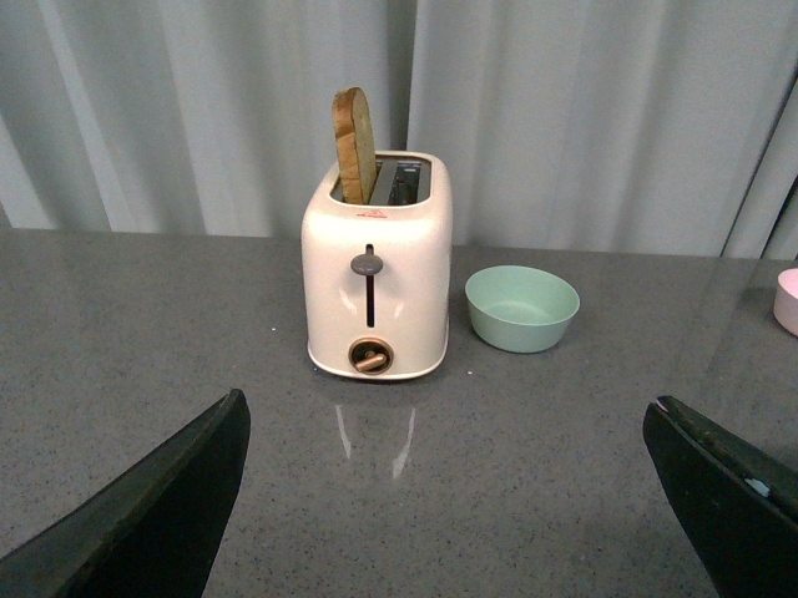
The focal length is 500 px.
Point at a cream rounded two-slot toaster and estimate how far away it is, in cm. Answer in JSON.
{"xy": [375, 258], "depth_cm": 37.5}
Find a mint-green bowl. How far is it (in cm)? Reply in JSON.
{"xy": [521, 308], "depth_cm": 57.1}
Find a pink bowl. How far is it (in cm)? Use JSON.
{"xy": [786, 308], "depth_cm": 56.1}
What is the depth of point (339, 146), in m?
0.420
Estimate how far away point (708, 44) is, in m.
0.568
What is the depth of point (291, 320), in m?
0.552
